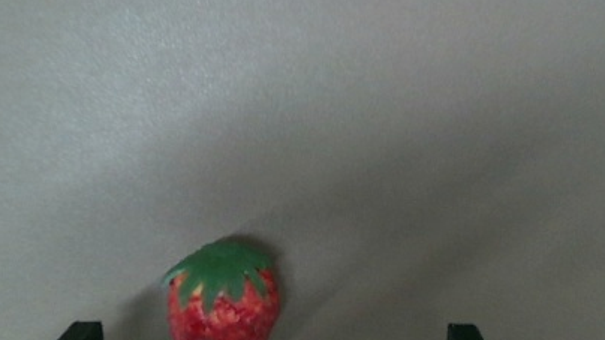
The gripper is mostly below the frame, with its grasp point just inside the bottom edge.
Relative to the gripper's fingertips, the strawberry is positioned 1.3 centimeters to the left, 1.7 centimeters up and 0.8 centimeters back.
